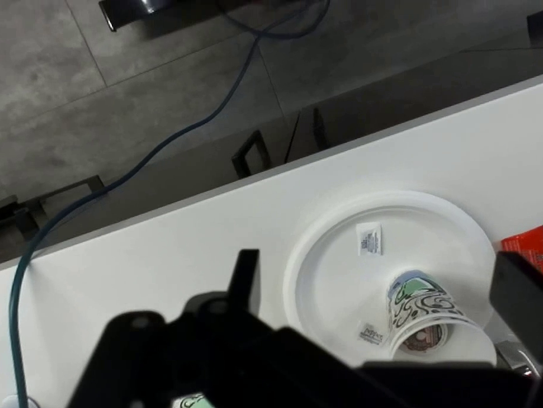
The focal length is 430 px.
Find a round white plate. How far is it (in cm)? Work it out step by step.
Location: (436, 241)
Opposite edges: (285, 308), (488, 239)
Size in the image = √((488 − 285)² + (308 − 239)²) = 214 px
True size ≈ 22.6 cm
Distance from the camera = focal length × true size ÷ size in the image = 430 × 22.6 ÷ 214 = 45.4 cm
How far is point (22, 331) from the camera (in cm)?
52.7
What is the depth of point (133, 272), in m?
0.493
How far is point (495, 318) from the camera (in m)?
0.487
